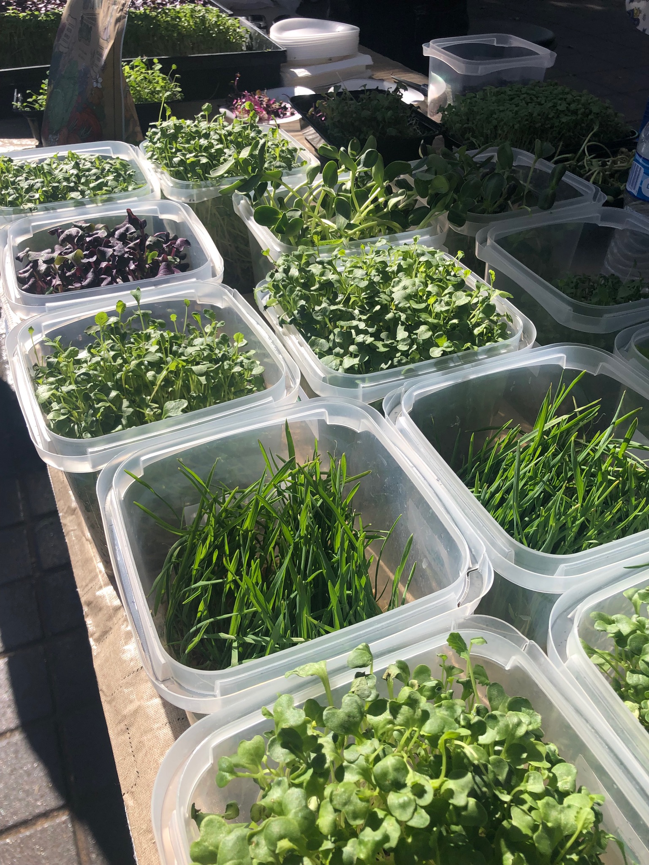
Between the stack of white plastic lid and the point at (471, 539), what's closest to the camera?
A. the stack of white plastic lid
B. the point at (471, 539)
B
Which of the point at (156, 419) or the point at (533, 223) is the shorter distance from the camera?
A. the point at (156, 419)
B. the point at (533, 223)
A
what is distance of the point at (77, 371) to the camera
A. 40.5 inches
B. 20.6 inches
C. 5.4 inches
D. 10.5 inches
B
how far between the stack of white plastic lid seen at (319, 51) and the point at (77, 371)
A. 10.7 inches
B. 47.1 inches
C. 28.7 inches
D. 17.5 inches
C
